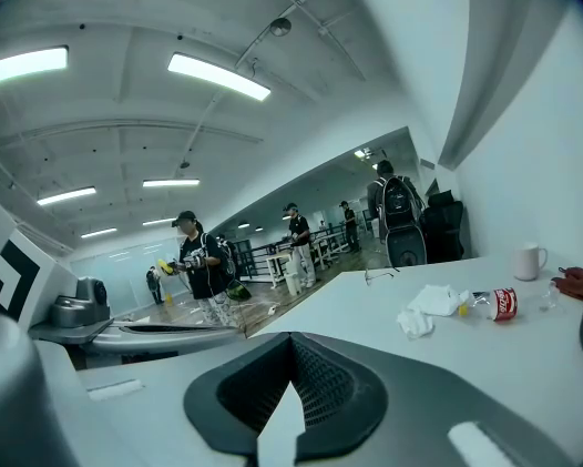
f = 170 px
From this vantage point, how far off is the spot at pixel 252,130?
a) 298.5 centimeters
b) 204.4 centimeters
a
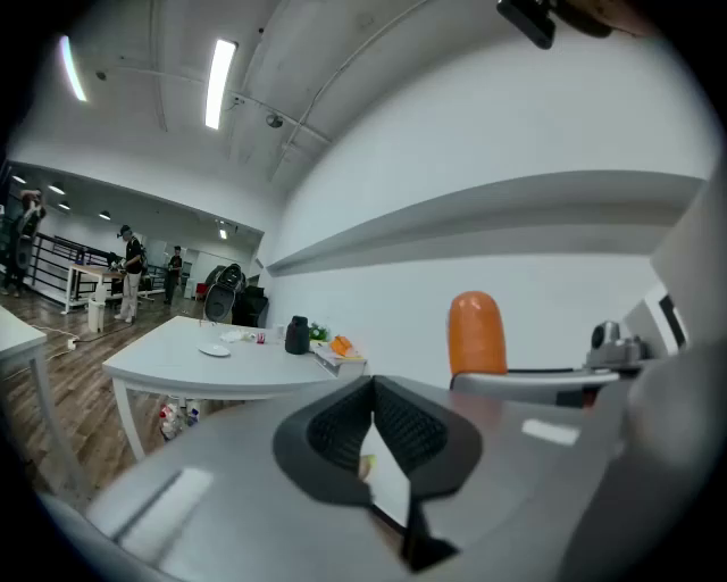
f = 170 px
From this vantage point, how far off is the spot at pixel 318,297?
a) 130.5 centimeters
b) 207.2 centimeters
a
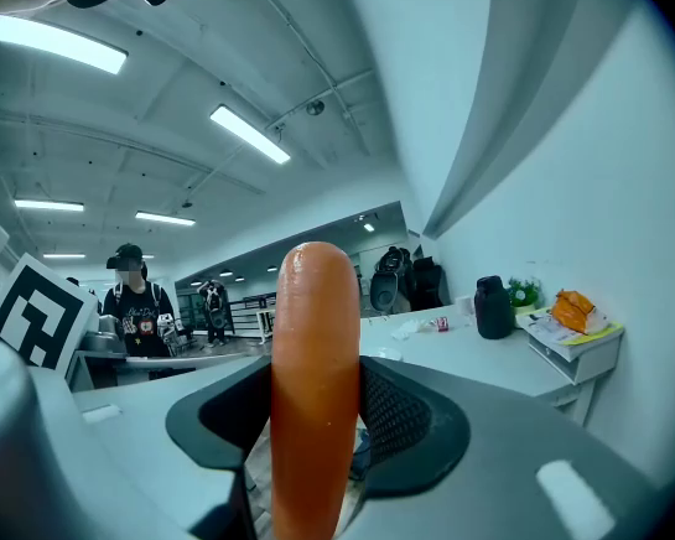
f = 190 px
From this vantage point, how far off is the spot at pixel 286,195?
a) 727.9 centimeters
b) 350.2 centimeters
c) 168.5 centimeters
b
